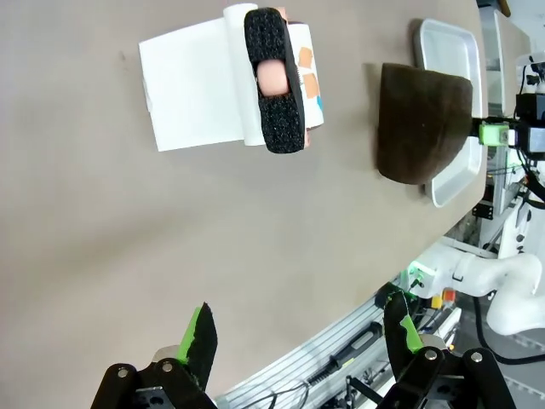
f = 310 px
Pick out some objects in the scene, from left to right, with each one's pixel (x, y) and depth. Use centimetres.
black foam block: [266, 31]; 14.2 cm
white plastic tray: [440, 47]; 49.1 cm

